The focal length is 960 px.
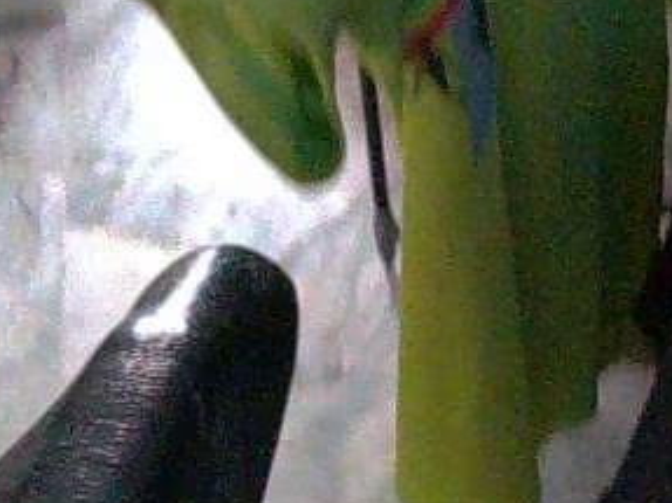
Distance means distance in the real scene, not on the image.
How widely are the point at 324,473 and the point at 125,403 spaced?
90.5 cm

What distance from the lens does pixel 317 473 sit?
953 millimetres

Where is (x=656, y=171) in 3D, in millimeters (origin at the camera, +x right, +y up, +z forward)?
(229, 57, 652)

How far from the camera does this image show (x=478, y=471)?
59.9cm

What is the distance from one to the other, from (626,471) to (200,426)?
1.848 ft

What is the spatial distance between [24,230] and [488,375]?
86.9cm

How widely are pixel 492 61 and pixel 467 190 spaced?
0.212 ft

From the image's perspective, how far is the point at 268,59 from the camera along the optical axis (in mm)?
321

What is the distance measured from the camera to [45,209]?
4.242ft

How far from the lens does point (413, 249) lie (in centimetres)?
48.8

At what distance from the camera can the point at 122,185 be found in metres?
1.310

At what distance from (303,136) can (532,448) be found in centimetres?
36.1

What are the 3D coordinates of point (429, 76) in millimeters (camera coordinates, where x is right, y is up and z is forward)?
(41, 76, 409)

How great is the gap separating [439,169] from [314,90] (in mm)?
121

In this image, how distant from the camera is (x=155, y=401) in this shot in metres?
0.072

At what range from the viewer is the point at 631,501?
583 millimetres

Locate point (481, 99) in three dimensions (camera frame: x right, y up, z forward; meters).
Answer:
(0.067, 0.070, 0.431)

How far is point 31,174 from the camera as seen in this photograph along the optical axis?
4.429 ft
